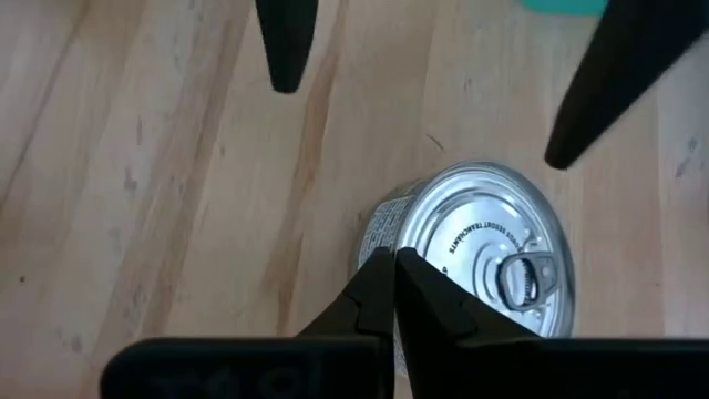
Compute the depth of the can near (476, 261) in camera coordinates. (in metres)
0.122
please estimate depth for point (284, 266)
(in metres)
0.153
Length of the straight line joining point (319, 284) and the can near (476, 261)? (in metres)
0.067
what depth is point (314, 183) at
(in metres)
0.163
Estimate the camera's range to point (271, 302). (in metres)
0.149
How far is point (324, 290) from me, looking through this camera? (in metres)
0.154
point (13, 235) further than 0.3m from cam
Write 1 for yes and 0 for no.
0
